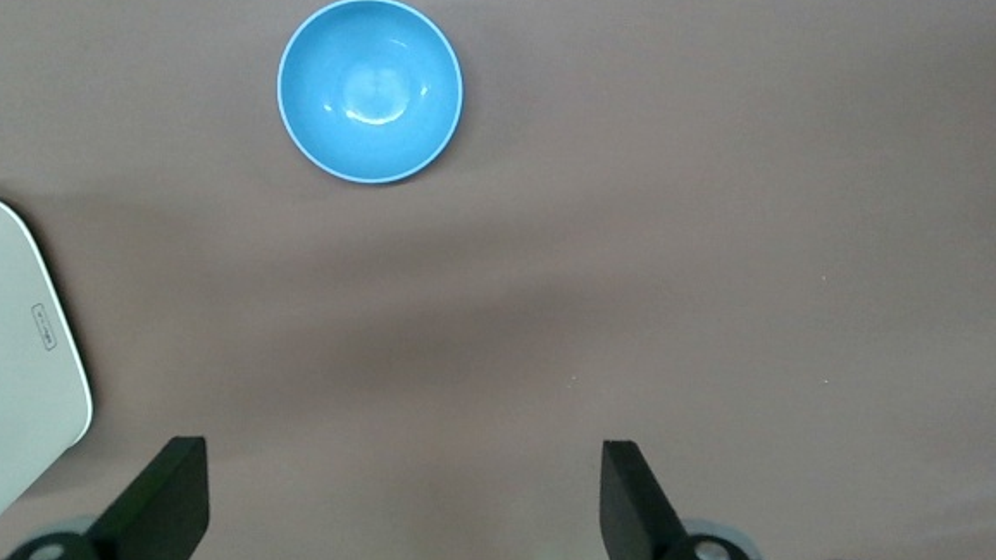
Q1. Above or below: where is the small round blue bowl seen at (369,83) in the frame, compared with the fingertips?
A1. In the frame, the small round blue bowl seen at (369,83) is above the fingertips.

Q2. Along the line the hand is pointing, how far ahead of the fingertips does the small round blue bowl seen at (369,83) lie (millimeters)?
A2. 372 millimeters.

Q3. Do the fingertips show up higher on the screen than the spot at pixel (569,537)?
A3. Yes.

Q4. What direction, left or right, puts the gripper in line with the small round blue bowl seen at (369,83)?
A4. Hmm, left.

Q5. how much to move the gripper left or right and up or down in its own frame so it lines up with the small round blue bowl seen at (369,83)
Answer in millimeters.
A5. It's 53 millimeters left and 123 millimeters up in the gripper's frame.

